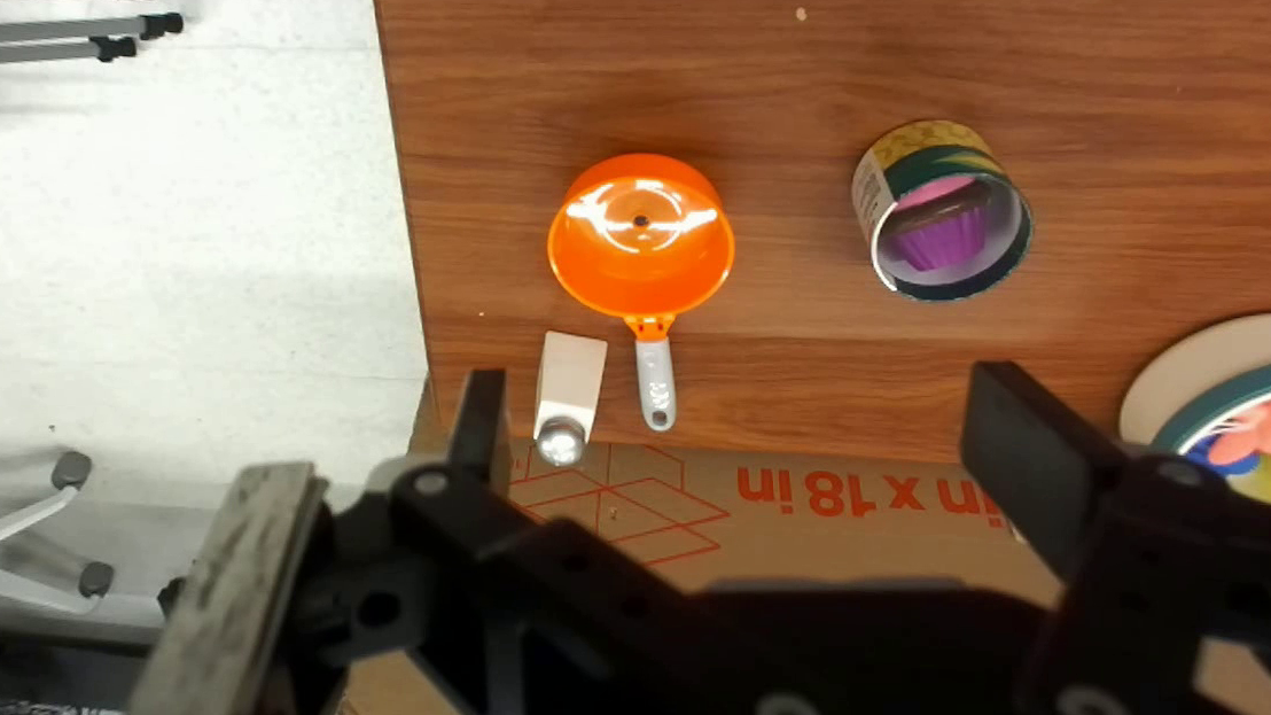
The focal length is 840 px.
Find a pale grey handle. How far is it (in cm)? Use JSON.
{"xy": [653, 350], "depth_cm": 44.4}
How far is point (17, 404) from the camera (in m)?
1.618
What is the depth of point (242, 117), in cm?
123.0
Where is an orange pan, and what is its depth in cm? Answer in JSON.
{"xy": [638, 233], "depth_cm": 42.5}
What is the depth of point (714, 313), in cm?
46.4
